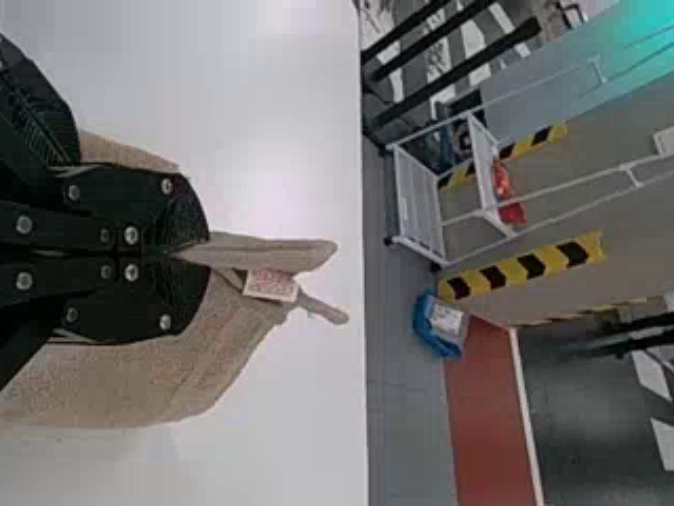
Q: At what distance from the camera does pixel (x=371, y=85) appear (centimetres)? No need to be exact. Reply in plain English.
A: Pixel (x=371, y=85) has a depth from the camera of 233 cm.
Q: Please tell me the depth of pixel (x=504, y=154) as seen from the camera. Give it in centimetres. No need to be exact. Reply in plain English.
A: The depth of pixel (x=504, y=154) is 231 cm.
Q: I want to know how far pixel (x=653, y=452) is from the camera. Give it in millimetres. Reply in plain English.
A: From where the picture was taken, pixel (x=653, y=452) is about 4805 mm away.
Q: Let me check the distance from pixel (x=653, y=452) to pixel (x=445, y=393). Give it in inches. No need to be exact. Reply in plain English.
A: Straight-line distance, pixel (x=653, y=452) to pixel (x=445, y=393): 168 in.
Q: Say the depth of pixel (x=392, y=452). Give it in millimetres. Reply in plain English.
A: Pixel (x=392, y=452) appears at a camera distance of 1760 mm.
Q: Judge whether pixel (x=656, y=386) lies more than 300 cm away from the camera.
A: yep
